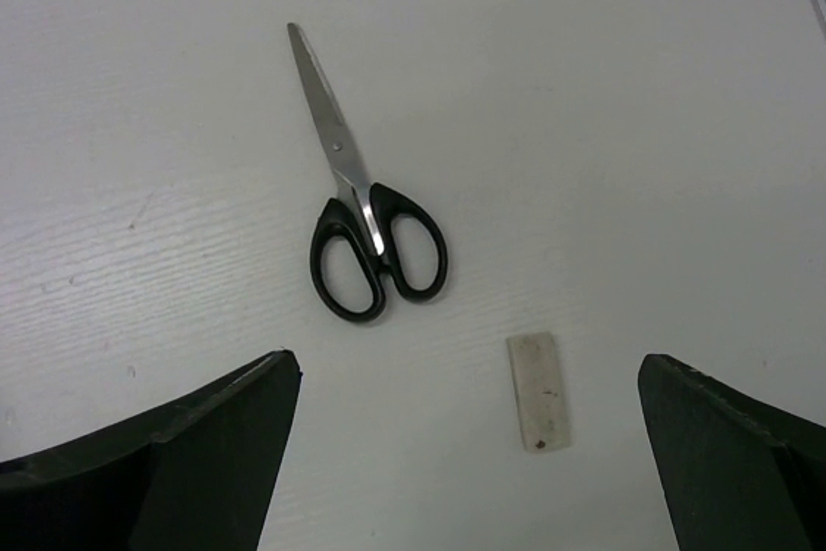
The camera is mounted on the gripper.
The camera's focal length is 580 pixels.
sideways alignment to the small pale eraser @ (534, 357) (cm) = right: 3.1
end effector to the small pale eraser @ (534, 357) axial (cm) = 7.0
